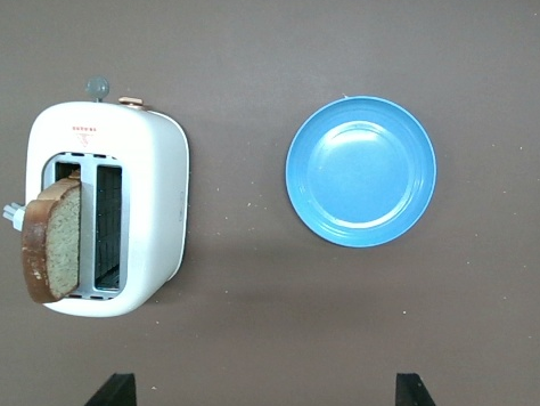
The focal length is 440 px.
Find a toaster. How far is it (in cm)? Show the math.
Position in the image: (128, 153)
Endpoints: (107, 103), (107, 316)
Span in the image = 316 - 103 = 213 px
Real span ≈ 21.7 cm
Depth = focal length · real span / span in the image = 440 · 21.7 / 213 = 44.8 cm
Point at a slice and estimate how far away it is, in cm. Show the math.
Position in the image: (49, 236)
Endpoints: (49, 301), (52, 185)
Span in the image = √((52 - 49)² + (301 - 185)²) = 116 px
Real span ≈ 10.6 cm
Depth = focal length · real span / span in the image = 440 · 10.6 / 116 = 40.2 cm
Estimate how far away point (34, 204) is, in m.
0.377
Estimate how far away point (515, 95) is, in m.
0.595
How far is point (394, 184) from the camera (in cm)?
59.9
